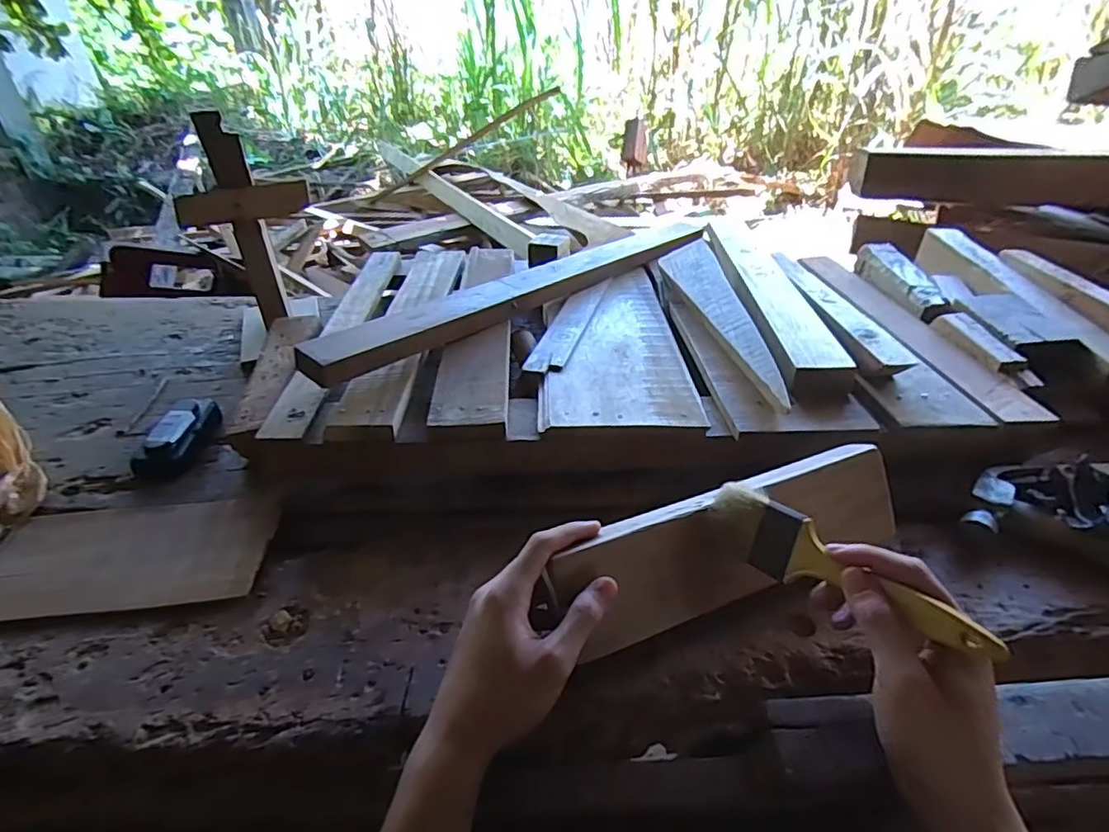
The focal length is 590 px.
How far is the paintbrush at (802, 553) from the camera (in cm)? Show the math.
Edges: (710, 506), (1010, 656)
Physical size across the line of sight ~ 20.7 cm
Apparent size = sqrt((1010 - 710)**2 + (656 - 506)**2) = 335 px
Depth = focal length * physical size / apparent size = 590 * 20.7 / 335 = 36.5 cm
